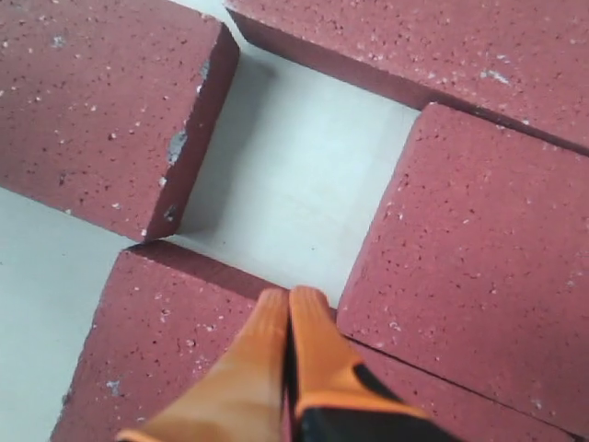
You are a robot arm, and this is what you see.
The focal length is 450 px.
the brick at (467, 287) observed depth:
21.4 cm.
the propped dark-red paver at (175, 306) approach depth from the gripper tips:
9.7 cm.
sideways move to the brick at (467, 287):
8.3 cm to the right.
the propped dark-red paver at (175, 306) sideways correction:
5.8 cm to the left.
